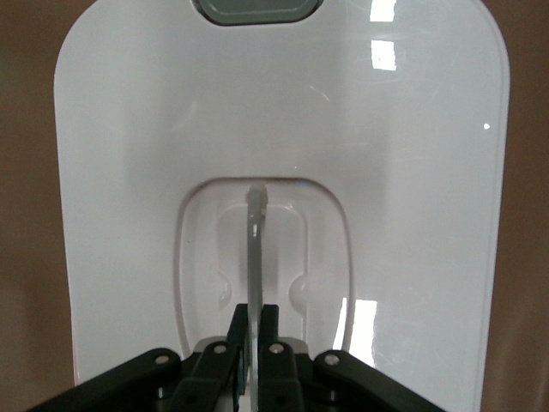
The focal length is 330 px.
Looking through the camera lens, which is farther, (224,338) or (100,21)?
(100,21)

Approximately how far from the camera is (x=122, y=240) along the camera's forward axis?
0.594 feet

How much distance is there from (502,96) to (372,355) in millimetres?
140

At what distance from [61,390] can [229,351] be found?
60.9 centimetres

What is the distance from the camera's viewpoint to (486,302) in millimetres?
165

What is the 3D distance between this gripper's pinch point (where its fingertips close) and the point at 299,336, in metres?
0.032

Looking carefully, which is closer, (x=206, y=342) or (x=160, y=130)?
(x=206, y=342)

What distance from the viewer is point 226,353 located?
0.381 feet

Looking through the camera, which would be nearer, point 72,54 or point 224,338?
point 224,338

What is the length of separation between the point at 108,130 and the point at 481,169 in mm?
186

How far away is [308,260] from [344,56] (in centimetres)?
10.2

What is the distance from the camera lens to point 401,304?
0.170 metres

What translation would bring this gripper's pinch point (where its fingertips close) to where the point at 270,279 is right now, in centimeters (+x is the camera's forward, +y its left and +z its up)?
(1.7, -0.7, 2.4)

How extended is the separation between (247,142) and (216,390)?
11.2 cm

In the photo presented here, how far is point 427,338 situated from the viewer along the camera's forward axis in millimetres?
170

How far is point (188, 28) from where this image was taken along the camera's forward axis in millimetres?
159

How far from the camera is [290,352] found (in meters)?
0.118

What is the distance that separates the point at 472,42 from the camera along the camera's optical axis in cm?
14.7

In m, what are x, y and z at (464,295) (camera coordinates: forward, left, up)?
(0.165, -0.094, -0.043)

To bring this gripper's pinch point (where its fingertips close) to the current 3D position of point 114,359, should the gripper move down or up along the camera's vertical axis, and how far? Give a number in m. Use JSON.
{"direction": "down", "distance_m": 0.025}

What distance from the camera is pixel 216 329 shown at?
0.189 m

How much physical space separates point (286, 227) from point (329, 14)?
10.3 cm

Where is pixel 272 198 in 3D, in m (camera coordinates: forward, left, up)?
(0.174, 0.003, 0.006)

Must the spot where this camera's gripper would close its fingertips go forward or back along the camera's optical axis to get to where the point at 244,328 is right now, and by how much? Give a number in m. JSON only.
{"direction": "back", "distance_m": 0.025}

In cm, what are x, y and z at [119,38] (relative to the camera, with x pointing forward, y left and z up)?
(16.3, 7.8, 8.5)
